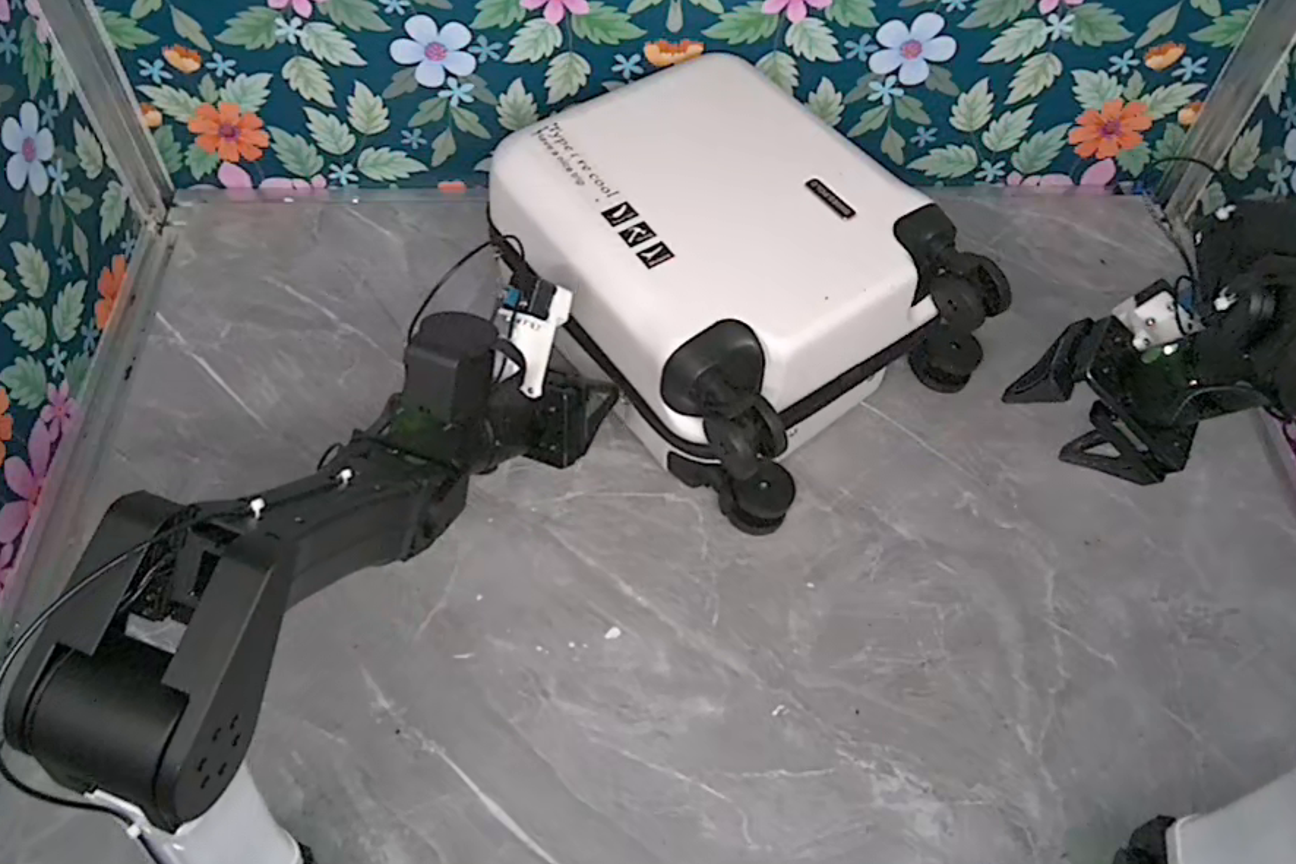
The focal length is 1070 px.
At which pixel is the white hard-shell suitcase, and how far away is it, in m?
(714, 243), 0.901 m
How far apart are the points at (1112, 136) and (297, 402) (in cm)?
93.2
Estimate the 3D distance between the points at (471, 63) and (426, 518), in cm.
58.0
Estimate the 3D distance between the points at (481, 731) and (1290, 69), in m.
1.00
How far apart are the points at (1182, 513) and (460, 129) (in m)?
0.82
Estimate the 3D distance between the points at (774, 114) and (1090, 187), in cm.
48.5
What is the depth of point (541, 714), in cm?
86.1
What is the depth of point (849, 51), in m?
1.12
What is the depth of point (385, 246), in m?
1.18
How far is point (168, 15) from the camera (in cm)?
107.6
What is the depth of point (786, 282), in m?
0.89
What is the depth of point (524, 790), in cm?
83.2
